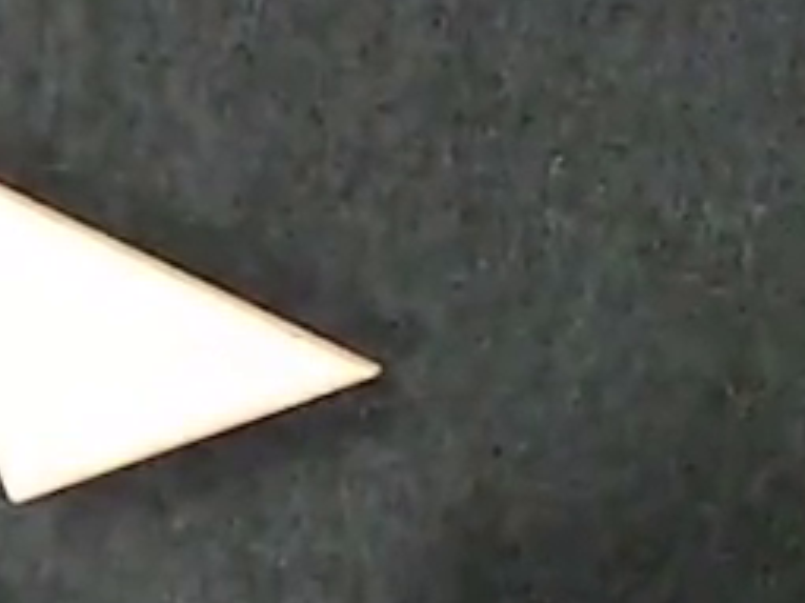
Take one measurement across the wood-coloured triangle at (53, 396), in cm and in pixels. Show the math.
Physical size ≈ 2.6 cm
Opposite edges: (6, 498), (126, 244)
Apparent size = √((126 - 6)² + (498 - 244)²) = 281 px
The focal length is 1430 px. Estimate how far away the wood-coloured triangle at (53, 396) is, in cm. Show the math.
Distance from the camera = focal length · physical size / apparent size = 1430 · 2.6 / 281 = 13.2 cm
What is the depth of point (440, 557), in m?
0.137
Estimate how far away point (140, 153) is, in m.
0.135
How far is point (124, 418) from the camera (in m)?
0.130
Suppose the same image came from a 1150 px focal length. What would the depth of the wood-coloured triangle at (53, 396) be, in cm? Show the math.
Distance from the camera = focal length · physical size / apparent size = 1150 · 2.6 / 281 = 10.6 cm
